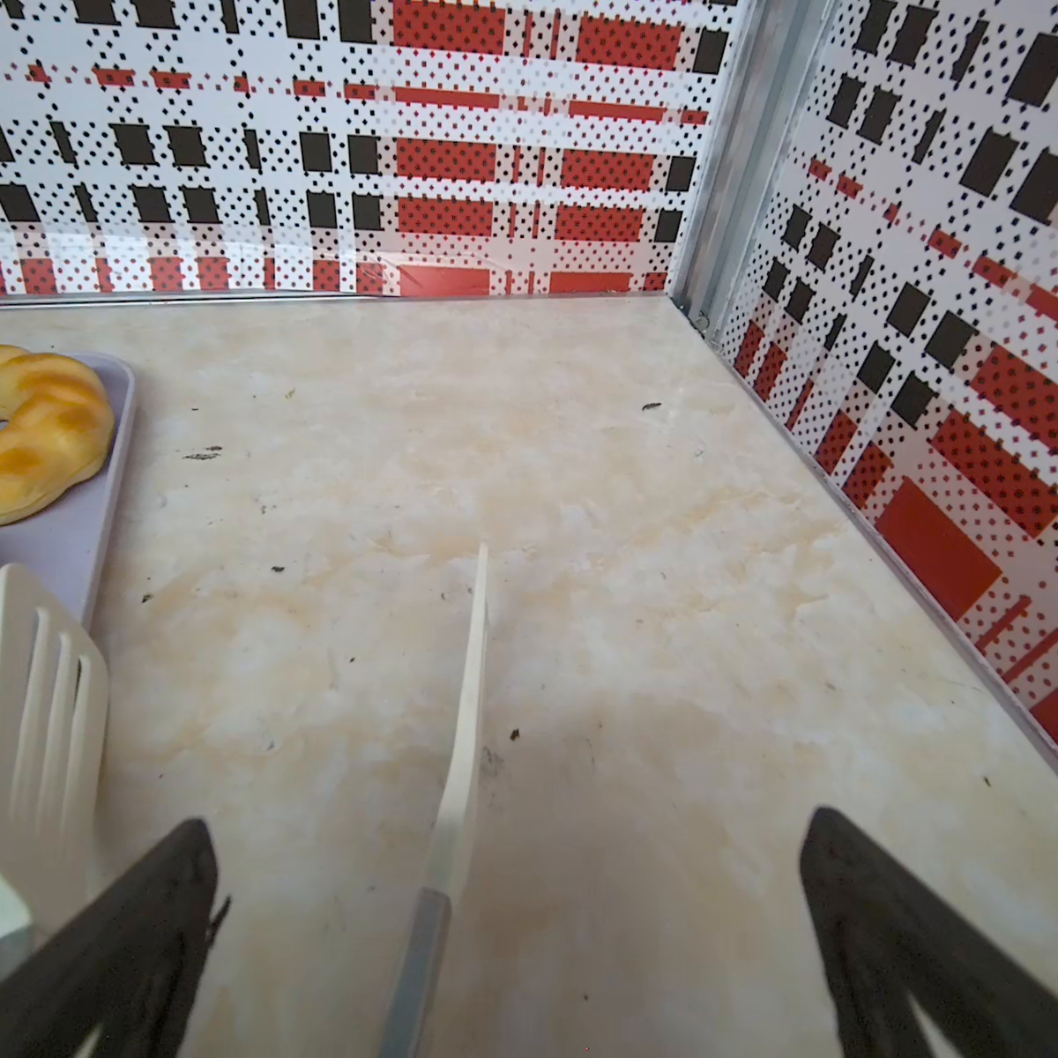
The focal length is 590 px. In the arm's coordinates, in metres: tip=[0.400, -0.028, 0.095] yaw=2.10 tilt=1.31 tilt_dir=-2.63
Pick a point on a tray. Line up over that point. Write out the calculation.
Tray: pixel (58, 541)
Going straight down, the gripper lands at: (467, 991)
Offset right in the picture ≈ -0.164 m
Offset up in the picture ≈ 0.128 m
Picture right, in the arm's axes = (cos(yaw), sin(yaw)) = (cos(2.10), sin(2.10)) = (-0.505, 0.863)
Picture up, in the arm's axes = (-sin(yaw), cos(yaw)) = (-0.863, -0.505)
Move = offset right × picture right + offset up × picture up = -0.164 × (-0.505, 0.863) + 0.128 × (-0.863, -0.505) = (-0.028, -0.206) m
New position = tip + move = (0.400, -0.028) + (-0.028, -0.206) = (0.372, -0.234) m
Length of the move = √((-0.028)² + (-0.206)²) = 0.208 m
Lined up before the move (within 0.02 m)? 0.208 ≥ 0.02, so no
